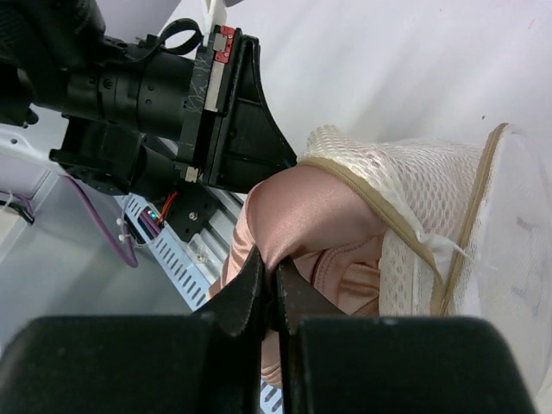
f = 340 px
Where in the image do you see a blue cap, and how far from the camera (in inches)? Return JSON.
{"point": null, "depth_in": null}
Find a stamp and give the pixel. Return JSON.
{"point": null}
